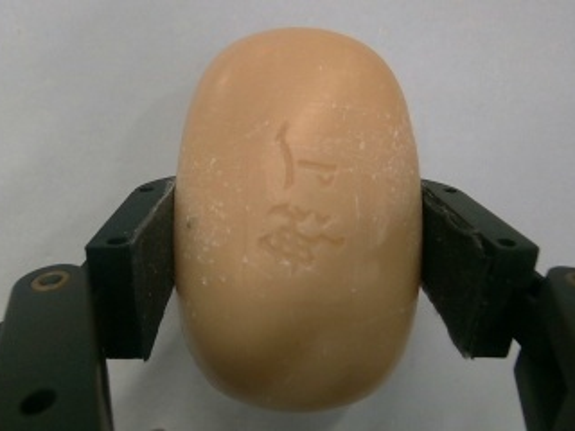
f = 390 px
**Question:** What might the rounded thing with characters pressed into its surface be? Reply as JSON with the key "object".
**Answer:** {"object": "bar of soap"}

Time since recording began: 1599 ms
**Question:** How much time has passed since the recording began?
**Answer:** 1599 ms

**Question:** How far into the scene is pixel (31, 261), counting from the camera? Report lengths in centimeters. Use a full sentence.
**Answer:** In camera coordinates, pixel (31, 261) has a depth of 11.7cm.

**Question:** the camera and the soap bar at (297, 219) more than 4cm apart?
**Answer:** yes

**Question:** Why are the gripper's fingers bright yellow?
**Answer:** They aren't yellow; they're black.

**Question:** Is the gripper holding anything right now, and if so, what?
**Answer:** Yes, it is holding a peach-coloured, rounded bar that looks like soap between its two fingers.

